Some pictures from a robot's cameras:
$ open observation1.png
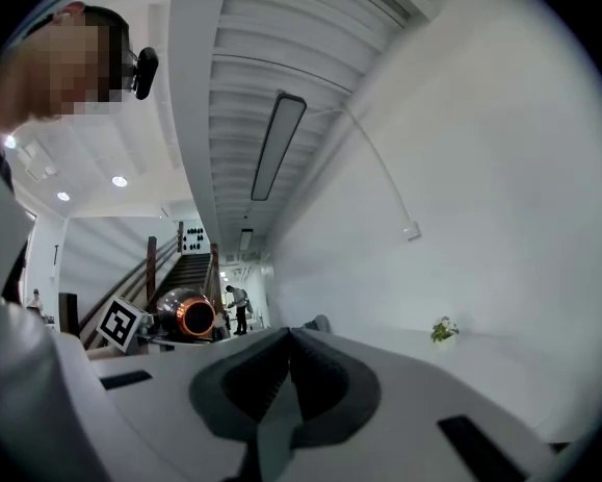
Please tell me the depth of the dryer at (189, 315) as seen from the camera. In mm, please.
192mm.
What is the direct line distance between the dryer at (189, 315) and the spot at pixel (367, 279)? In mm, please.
1132mm.
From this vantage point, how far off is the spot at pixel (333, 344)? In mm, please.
81mm.
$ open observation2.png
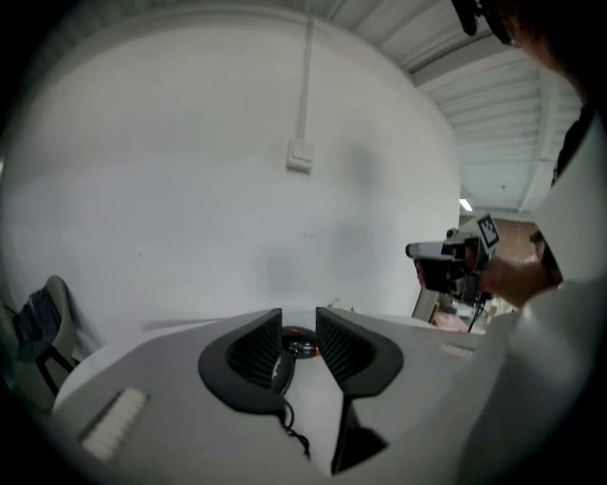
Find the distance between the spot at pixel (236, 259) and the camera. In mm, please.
427mm.
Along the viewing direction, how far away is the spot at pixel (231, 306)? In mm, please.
442mm.
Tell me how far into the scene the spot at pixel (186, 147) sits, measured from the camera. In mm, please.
308mm.
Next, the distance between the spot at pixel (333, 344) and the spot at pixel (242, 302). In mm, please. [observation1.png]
4884mm.
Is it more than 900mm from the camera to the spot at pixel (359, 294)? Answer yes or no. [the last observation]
No.
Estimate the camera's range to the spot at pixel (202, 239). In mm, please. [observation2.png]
379mm.
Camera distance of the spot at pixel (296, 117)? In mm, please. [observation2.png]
411mm.
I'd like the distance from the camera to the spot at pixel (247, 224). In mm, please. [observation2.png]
422mm.
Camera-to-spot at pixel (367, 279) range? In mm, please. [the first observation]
1096mm.
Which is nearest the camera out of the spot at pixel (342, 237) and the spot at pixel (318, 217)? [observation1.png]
The spot at pixel (342, 237).
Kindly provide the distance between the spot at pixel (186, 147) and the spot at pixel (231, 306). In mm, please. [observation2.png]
535mm.
